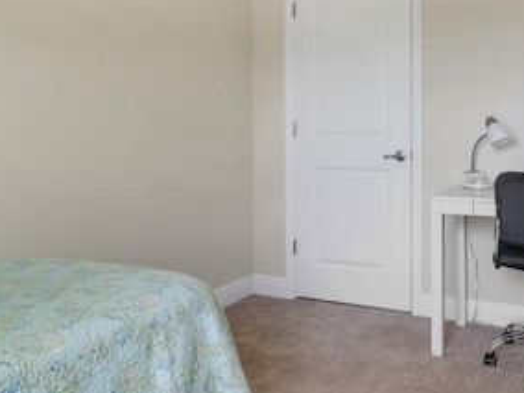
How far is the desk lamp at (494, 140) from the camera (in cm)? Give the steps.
Edges: (500, 120), (466, 188)
Real size ≈ 39.9 cm
Apparent size = sqrt((500 - 466)^2 + (188 - 120)^2) = 76 px
Focal length ≈ 560 px
Depth = focal length * real size / apparent size = 560 * 39.9 / 76 = 294.0 cm
